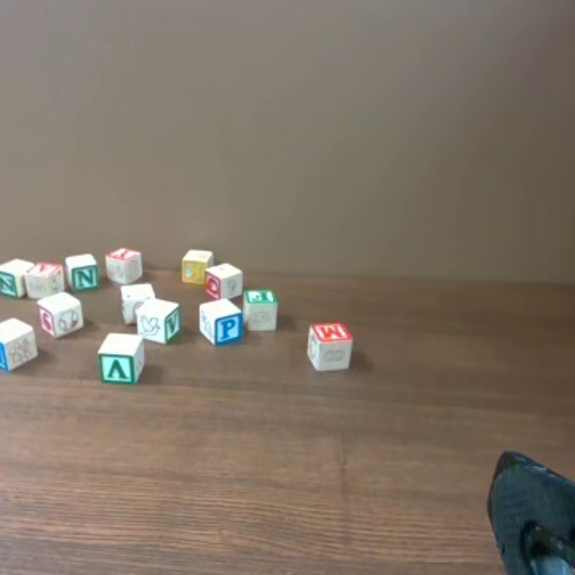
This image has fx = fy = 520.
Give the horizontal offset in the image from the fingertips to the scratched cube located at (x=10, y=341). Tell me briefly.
Maybe 19.4 cm to the left.
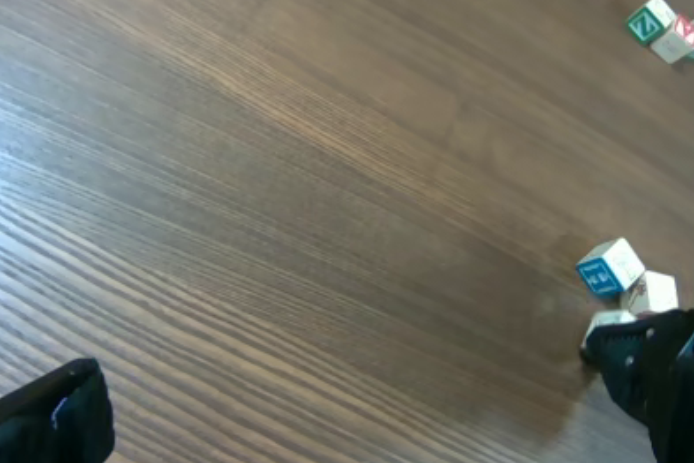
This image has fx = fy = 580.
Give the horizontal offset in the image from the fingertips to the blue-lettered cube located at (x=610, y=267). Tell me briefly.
Maybe 15.5 cm to the right.
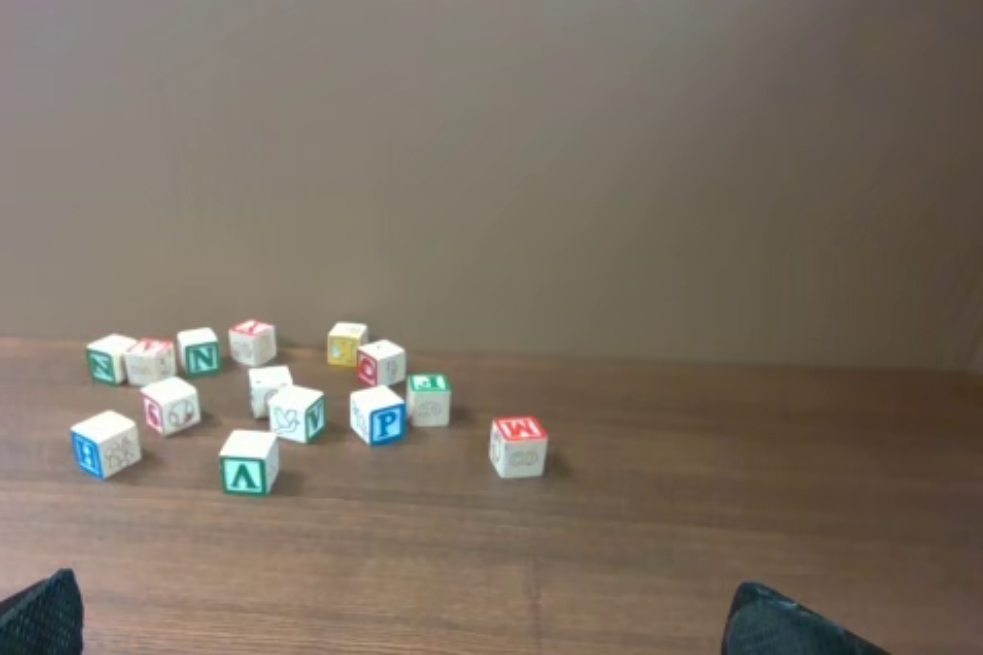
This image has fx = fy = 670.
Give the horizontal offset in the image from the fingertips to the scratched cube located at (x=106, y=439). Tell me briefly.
Maybe 19.4 cm to the left.
